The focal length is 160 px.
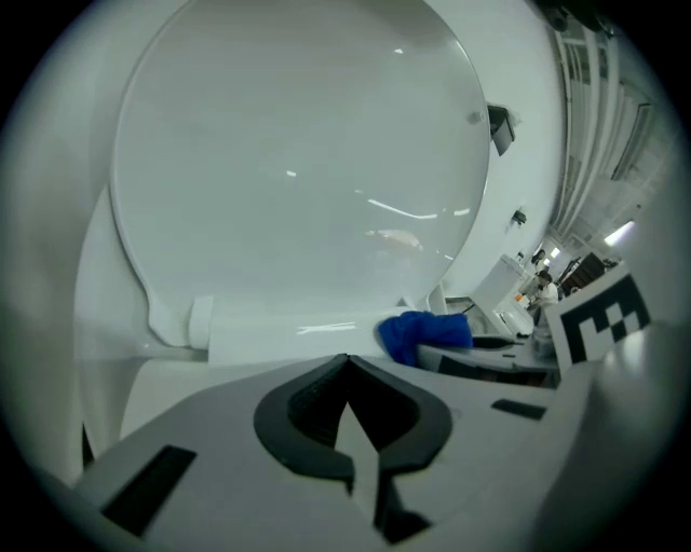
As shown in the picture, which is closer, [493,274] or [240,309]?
[240,309]

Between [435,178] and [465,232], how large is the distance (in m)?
0.105

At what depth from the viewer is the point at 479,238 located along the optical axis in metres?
0.832

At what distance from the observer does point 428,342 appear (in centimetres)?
14.0

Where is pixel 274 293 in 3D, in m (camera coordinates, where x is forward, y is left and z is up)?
(0.132, 0.060, -0.015)

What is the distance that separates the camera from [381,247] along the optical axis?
165 mm

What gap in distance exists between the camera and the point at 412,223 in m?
0.169

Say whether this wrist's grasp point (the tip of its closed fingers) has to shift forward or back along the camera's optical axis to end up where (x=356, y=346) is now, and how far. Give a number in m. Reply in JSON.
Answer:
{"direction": "forward", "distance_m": 0.042}

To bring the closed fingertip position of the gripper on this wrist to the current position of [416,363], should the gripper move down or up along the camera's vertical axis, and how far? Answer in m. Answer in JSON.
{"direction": "down", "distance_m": 0.032}

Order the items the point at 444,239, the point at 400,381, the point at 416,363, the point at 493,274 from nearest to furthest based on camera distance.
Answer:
1. the point at 400,381
2. the point at 416,363
3. the point at 444,239
4. the point at 493,274

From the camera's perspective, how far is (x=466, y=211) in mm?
192

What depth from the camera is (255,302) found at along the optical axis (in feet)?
0.414

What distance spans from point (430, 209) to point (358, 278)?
117 millimetres

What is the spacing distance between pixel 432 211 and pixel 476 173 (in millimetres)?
104

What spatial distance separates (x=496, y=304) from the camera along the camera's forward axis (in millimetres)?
687

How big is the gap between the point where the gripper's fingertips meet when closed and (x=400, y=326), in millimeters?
69

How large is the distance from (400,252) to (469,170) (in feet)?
0.508

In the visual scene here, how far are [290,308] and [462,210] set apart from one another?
0.249 meters

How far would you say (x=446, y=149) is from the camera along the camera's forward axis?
0.142 meters

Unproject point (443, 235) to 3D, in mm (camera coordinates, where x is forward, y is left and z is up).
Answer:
(197, -132, 55)

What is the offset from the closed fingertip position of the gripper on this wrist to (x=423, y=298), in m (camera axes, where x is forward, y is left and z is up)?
(0.132, -0.116, 0.018)

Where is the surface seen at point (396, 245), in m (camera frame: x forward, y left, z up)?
(0.173, -0.057, 0.034)

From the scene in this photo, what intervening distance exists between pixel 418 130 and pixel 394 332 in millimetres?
206

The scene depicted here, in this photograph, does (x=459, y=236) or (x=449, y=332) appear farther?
(x=459, y=236)

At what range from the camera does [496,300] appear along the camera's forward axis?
0.690 metres

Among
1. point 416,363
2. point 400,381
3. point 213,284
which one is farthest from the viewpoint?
point 416,363

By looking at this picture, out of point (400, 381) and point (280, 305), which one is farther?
point (280, 305)
